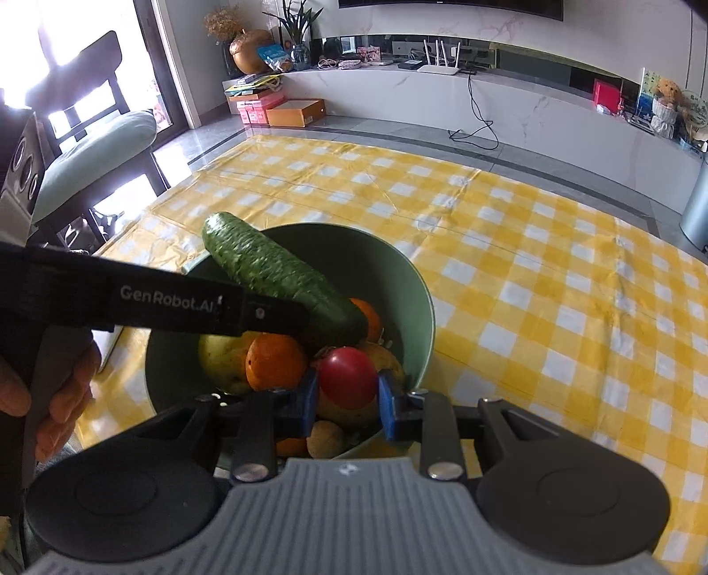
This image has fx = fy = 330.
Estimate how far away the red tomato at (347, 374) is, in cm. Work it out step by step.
Actual size ≈ 2.6 cm
Endpoints: (344, 346), (352, 409)
Apparent size = √((352 - 344)² + (409 - 346)²) = 64 px
Distance from the camera = focal length · actual size / apparent size = 330 · 2.6 / 64 = 13.4 cm
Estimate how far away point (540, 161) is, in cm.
123.2
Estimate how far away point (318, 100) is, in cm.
172.4
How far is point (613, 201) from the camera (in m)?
1.01
